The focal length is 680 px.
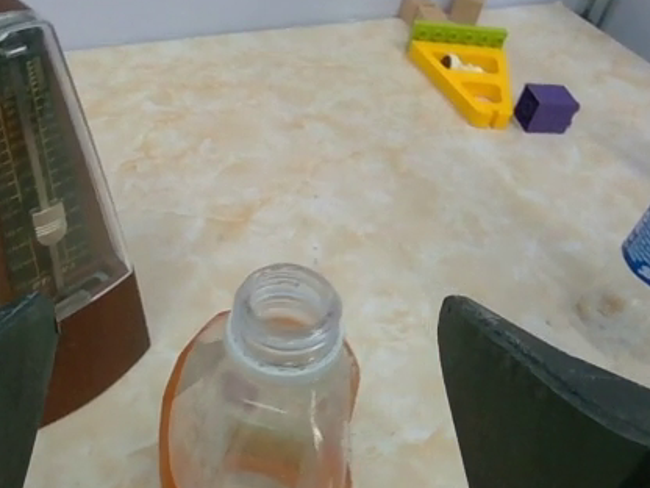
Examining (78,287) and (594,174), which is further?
(594,174)

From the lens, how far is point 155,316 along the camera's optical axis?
0.399m

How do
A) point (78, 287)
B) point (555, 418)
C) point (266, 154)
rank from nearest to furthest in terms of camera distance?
point (555, 418) < point (78, 287) < point (266, 154)

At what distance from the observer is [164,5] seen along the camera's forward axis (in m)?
0.608

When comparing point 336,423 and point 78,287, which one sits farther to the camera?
point 78,287

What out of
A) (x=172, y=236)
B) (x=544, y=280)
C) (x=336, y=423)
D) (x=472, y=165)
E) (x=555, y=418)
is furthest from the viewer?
(x=472, y=165)

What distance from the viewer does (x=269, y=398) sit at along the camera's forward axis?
0.562 ft

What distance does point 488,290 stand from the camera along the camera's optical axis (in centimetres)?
47.1

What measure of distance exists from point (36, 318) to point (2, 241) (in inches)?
6.27

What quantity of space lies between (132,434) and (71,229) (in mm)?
118

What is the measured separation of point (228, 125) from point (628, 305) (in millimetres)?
316

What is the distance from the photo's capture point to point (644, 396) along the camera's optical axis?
0.322 feet

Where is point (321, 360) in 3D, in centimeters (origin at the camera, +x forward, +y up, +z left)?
(17.3, -2.9, 0.1)

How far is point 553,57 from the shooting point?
74.7 cm

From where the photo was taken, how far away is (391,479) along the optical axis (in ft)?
1.173

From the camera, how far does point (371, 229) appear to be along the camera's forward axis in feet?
1.619

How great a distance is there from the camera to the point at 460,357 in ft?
0.458

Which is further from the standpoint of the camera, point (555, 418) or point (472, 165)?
point (472, 165)

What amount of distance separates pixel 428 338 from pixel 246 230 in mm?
141

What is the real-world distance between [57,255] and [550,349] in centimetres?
23.4

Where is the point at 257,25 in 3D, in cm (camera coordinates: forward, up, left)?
(67.5, 22.1, 7.0)

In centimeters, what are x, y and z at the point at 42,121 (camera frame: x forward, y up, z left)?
(25.7, 4.9, 11.3)

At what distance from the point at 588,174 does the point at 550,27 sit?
281 millimetres
